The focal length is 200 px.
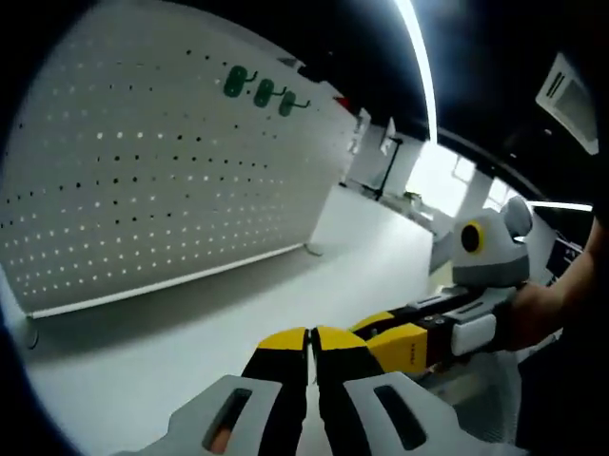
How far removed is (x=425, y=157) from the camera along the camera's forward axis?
4371 mm

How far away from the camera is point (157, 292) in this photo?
24.6cm

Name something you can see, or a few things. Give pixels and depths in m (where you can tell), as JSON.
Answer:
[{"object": "white table", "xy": [190, 351], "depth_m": 0.194}, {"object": "bright window", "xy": [438, 180]}, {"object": "white pegboard", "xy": [143, 190], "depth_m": 0.177}]

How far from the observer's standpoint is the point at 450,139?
385.1cm

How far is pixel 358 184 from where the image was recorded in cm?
214.1

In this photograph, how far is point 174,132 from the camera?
174 millimetres

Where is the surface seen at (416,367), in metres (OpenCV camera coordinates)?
(0.060, 0.074, 0.081)

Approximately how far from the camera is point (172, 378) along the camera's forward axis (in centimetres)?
14.8

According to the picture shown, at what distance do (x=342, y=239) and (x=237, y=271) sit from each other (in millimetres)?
427

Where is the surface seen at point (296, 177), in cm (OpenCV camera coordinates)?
(-2.2, -11.0, 39.3)

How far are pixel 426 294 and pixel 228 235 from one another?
0.592 meters

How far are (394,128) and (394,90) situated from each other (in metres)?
2.259

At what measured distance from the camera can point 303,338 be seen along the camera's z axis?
0.090 metres

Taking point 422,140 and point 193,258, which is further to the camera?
point 422,140

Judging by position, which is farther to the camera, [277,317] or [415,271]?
[415,271]

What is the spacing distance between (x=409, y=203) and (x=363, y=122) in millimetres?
2662

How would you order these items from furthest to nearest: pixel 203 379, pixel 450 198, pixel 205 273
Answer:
pixel 450 198
pixel 205 273
pixel 203 379

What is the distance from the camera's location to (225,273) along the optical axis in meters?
0.356
